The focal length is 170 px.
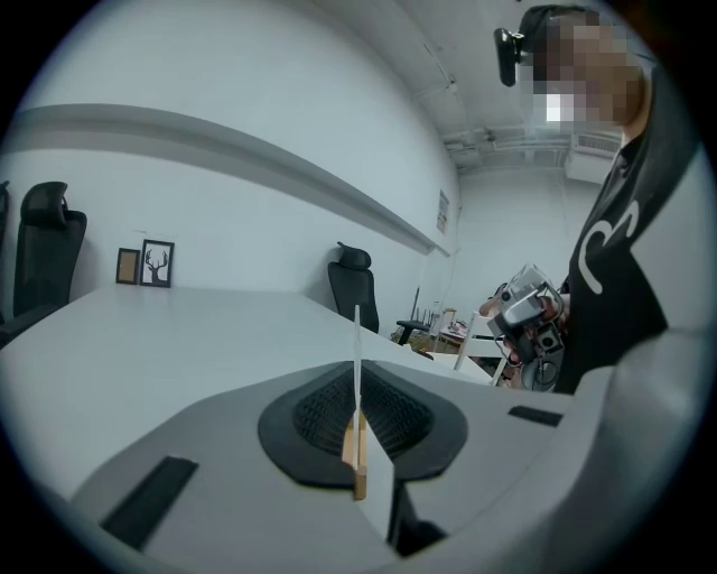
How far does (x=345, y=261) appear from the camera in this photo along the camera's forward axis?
3.386 feet

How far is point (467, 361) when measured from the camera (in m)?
1.037

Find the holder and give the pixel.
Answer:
(356,461)

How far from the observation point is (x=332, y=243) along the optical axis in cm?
107.5

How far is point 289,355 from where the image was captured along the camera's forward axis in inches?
13.55

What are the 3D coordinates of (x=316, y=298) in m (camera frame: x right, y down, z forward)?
(-0.257, 0.094, 1.072)

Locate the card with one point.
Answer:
[356, 338]

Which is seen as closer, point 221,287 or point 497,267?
point 221,287

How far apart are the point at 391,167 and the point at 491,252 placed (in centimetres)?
185.7

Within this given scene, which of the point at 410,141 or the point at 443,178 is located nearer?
the point at 410,141

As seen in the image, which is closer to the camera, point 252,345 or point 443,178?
point 252,345

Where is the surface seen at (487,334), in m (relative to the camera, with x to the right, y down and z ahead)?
(0.676, 0.259, 0.721)

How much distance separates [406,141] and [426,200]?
604 mm

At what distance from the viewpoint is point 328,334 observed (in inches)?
19.64

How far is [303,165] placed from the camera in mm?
743

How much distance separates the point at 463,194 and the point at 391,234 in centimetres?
189.2

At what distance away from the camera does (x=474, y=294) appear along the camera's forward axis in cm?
209.0

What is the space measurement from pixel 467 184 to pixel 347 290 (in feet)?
9.023

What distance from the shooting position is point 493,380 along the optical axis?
69.1 cm
